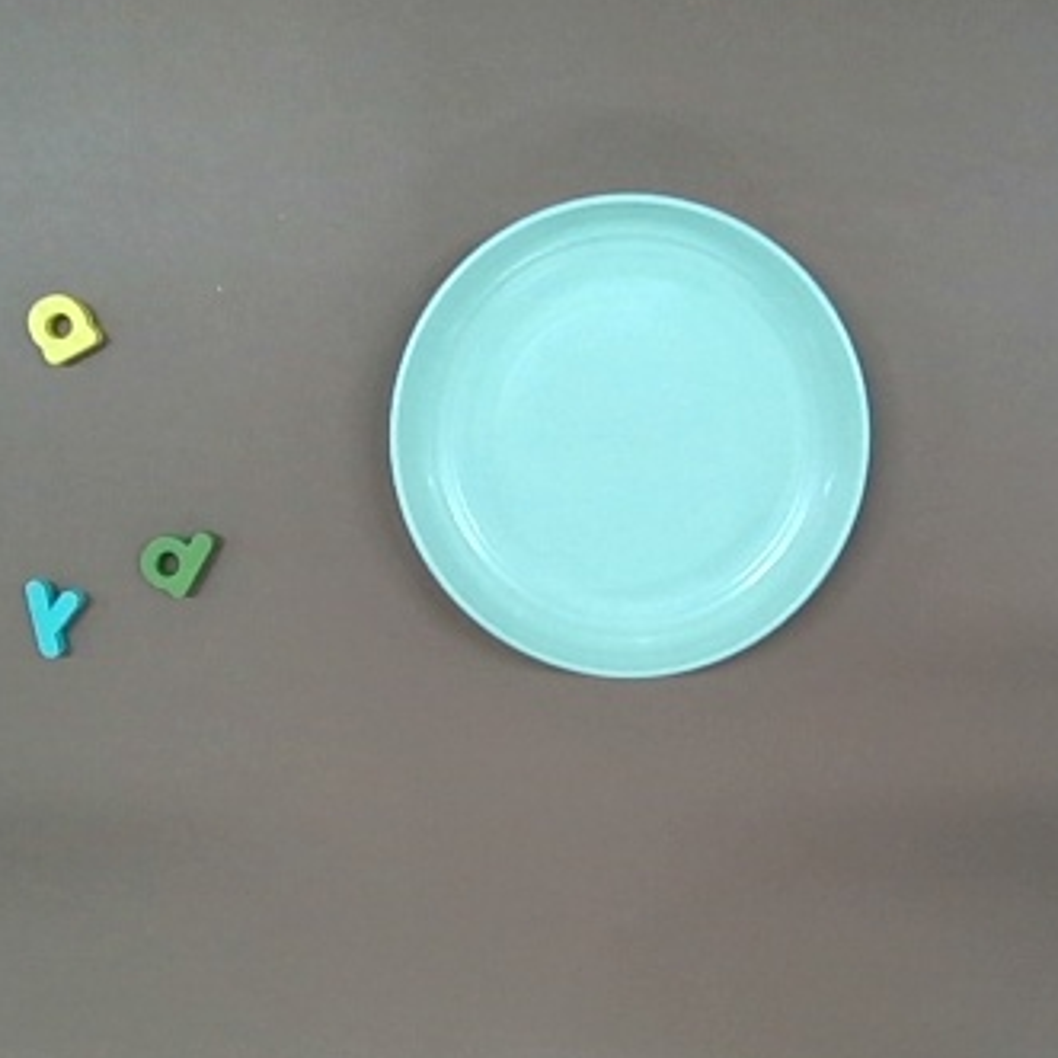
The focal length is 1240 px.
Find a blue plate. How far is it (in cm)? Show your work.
Location: (628, 407)
Edge pixels: (629, 196), (629, 676)
Span in pixels = 676 - 196 = 480 px
True span: about 19.8 cm
Depth = focal length * true span / span in pixels = 1240 * 19.8 / 480 = 51.1 cm
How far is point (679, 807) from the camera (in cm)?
58.1
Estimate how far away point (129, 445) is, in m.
0.534
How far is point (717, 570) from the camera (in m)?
0.548
